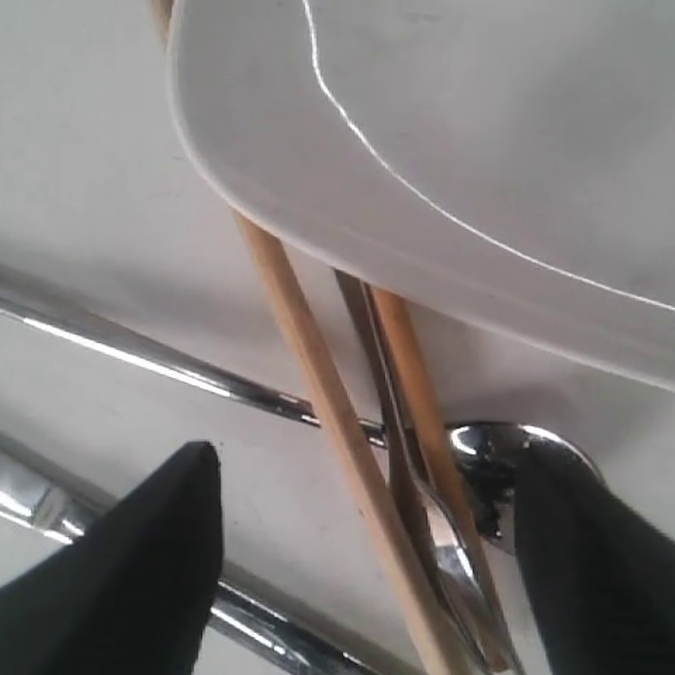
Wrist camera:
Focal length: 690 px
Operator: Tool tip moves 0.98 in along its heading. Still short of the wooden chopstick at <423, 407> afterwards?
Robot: yes
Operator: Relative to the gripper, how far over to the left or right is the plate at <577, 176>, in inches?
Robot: right: 2 in
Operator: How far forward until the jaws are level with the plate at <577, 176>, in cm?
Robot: around 7 cm
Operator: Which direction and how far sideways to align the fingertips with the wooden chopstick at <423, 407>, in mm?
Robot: right: 13 mm
